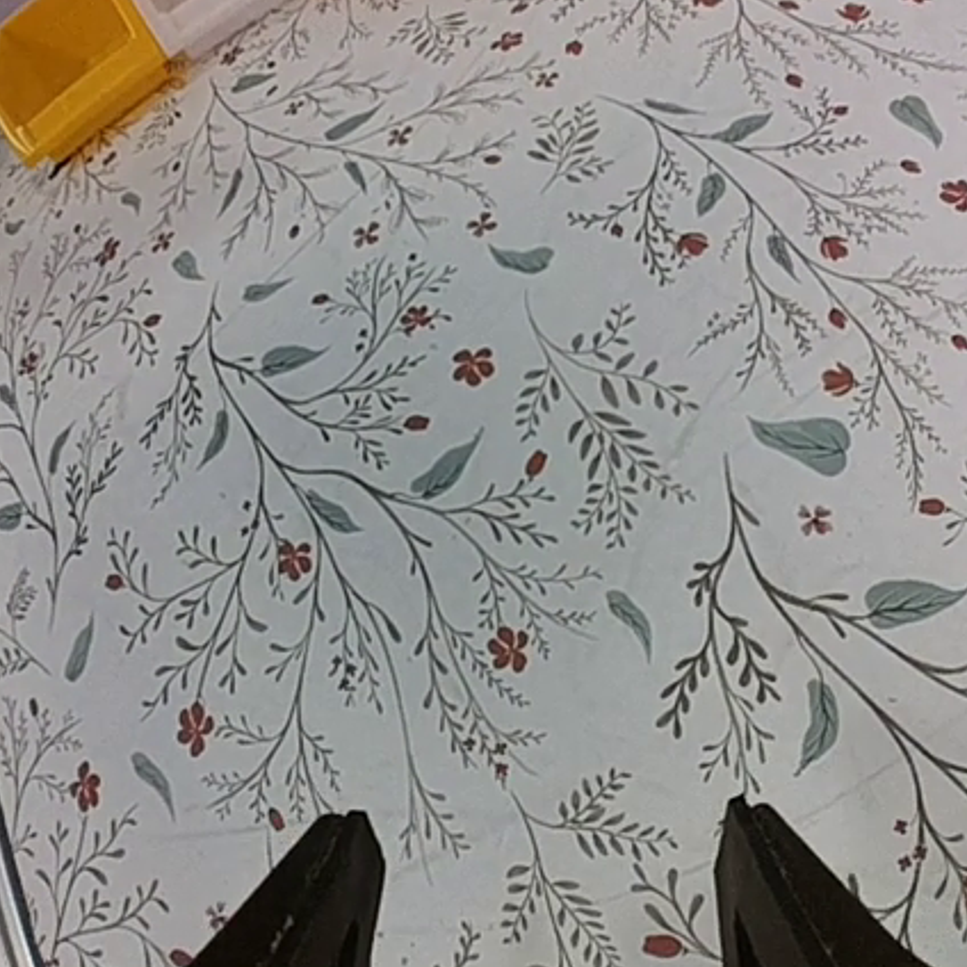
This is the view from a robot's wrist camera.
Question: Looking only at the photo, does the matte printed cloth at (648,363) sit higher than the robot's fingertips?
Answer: Yes.

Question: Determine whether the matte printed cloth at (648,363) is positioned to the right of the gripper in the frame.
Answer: Yes

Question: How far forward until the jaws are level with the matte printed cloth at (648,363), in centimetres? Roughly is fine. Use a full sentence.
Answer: Moving straight along its axis, the tool tip reaches the level of the matte printed cloth at (648,363) after 19 cm.

